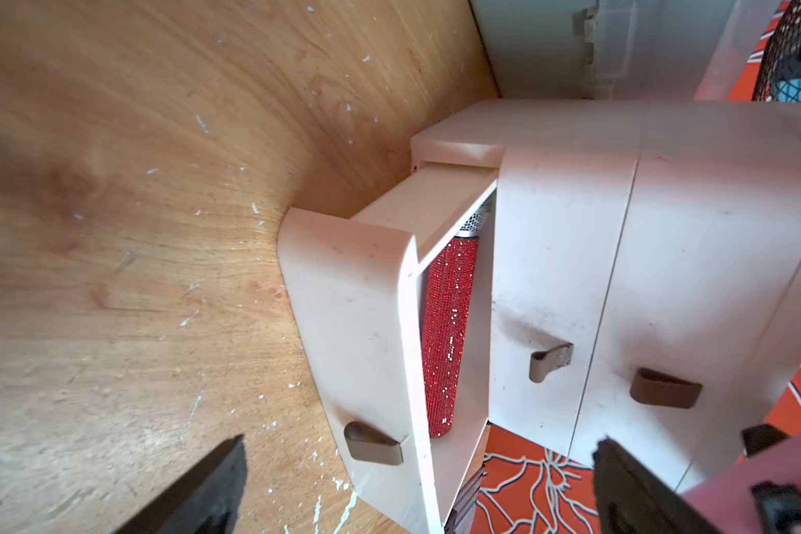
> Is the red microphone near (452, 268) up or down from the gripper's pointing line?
down
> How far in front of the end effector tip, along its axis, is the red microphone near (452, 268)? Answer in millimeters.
186
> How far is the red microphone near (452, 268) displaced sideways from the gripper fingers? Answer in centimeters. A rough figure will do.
right 3
